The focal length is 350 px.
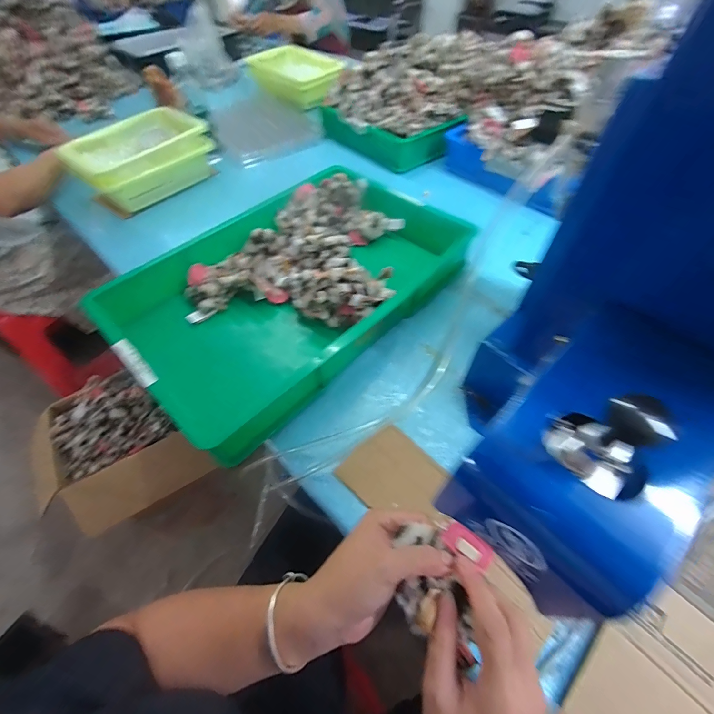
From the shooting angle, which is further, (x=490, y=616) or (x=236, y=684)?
(x=236, y=684)

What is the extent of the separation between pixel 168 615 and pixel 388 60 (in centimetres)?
116.3

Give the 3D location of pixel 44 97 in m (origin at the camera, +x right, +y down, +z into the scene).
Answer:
(-1.024, -0.850, 1.146)

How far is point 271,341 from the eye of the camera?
586 mm

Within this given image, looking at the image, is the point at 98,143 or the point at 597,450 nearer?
the point at 597,450

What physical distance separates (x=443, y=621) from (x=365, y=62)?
113.7cm

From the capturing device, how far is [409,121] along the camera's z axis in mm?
864

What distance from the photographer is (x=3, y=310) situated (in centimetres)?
108.2

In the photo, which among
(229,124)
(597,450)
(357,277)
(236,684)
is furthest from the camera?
(229,124)

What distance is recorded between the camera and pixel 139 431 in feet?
3.135

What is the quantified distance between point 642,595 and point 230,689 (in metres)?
0.356

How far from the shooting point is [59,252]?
3.378 feet

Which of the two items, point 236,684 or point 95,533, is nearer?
point 236,684

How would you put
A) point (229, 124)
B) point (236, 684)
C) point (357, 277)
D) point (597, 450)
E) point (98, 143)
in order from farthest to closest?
1. point (229, 124)
2. point (98, 143)
3. point (357, 277)
4. point (236, 684)
5. point (597, 450)

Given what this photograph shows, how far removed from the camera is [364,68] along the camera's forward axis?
89.6 centimetres

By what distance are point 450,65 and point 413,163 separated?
255mm

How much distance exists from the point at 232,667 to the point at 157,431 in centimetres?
78.7

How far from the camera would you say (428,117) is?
853 mm

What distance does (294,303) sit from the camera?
59.1cm

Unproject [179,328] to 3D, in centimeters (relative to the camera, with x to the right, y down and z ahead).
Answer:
(-29.4, -4.8, 57.8)

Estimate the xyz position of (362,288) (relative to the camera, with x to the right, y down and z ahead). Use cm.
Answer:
(0.9, -10.3, 52.4)

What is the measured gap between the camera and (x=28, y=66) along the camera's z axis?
1199mm

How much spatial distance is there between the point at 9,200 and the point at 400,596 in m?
1.195
